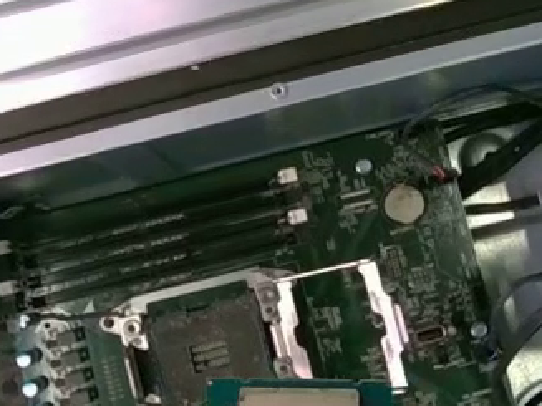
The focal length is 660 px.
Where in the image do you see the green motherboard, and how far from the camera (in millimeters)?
(438, 350), 333 millimeters

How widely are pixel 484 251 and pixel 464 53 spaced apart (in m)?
0.182

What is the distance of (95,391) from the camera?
13.07 inches

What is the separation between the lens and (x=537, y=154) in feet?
1.176

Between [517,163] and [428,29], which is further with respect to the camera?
[517,163]

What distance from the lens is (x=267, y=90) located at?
0.192 metres

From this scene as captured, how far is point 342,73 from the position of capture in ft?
0.631

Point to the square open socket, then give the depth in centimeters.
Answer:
(198,360), 33.2 centimeters

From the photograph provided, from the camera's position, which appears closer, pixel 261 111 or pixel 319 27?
pixel 261 111

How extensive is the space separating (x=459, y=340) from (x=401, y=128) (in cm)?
11.2

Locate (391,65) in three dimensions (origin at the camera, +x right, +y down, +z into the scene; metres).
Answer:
(0.035, -0.040, 0.193)

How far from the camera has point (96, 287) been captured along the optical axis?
1.103 feet

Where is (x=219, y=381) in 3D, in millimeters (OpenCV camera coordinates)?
(-12, 43, 158)

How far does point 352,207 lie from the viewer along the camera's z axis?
33.9 cm

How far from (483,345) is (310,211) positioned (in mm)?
110

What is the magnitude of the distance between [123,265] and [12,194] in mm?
69

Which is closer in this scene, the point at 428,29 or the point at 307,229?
the point at 428,29

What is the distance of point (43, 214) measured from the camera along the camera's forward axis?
0.338 meters

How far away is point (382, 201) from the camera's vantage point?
0.339m
